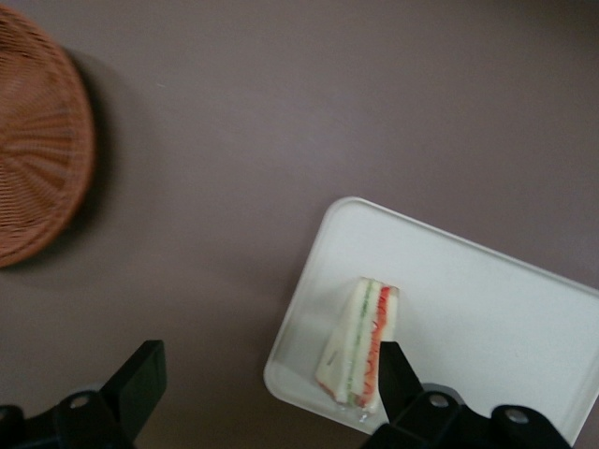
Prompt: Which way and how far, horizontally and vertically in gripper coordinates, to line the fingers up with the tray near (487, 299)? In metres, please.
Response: 0.233 to the right, 0.075 down

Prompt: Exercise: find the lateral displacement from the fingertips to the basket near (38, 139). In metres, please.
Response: 0.299 to the left

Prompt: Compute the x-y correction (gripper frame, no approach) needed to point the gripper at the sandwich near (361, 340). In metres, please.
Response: 0.076 to the right, 0.099 down

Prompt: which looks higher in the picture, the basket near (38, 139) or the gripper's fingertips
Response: The basket near (38, 139).

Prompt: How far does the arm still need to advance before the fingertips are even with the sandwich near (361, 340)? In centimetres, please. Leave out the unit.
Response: 20.1

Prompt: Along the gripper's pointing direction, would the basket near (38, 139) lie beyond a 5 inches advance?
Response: Yes.

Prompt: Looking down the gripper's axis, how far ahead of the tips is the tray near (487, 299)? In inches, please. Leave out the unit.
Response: 10.0

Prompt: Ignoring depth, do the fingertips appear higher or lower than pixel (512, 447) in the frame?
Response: Higher.

